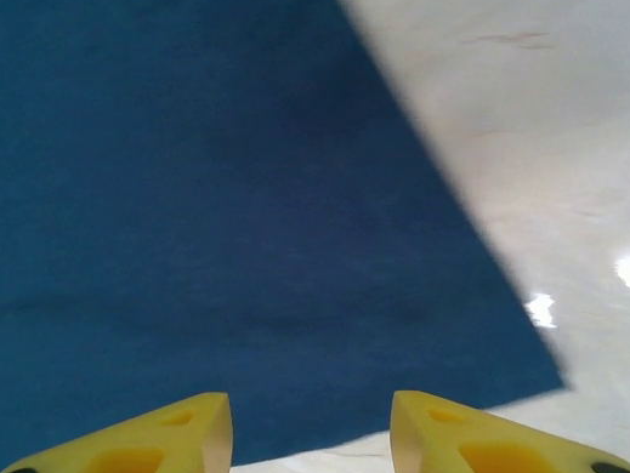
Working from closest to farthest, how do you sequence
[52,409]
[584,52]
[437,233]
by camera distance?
1. [584,52]
2. [437,233]
3. [52,409]

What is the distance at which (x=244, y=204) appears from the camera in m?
0.16

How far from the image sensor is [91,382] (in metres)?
0.20

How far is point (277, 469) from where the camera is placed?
0.19 metres

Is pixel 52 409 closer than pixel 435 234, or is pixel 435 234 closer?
pixel 435 234

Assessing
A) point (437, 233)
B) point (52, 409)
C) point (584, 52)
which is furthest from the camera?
point (52, 409)

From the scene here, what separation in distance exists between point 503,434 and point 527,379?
9.7 cm

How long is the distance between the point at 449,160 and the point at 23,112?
152 millimetres

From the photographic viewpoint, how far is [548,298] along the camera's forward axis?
0.15 metres

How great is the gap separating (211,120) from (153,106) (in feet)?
0.07

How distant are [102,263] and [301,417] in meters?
0.10

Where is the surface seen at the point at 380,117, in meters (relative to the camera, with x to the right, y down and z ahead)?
(0.020, -0.036, 0.145)

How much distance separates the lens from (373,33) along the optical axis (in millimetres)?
139

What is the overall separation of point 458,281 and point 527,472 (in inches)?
3.46

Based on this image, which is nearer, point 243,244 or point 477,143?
point 477,143

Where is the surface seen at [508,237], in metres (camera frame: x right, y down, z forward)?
(0.059, 0.000, 0.147)

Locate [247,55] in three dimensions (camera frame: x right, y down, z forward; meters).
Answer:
(-0.021, -0.057, 0.148)

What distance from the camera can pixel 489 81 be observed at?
136mm

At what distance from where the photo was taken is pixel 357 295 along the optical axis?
16.2cm

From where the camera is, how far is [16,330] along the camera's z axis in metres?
0.20

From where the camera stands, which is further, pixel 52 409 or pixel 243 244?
pixel 52 409

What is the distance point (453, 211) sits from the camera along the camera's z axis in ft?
0.48

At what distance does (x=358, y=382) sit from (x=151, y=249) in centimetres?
9.0
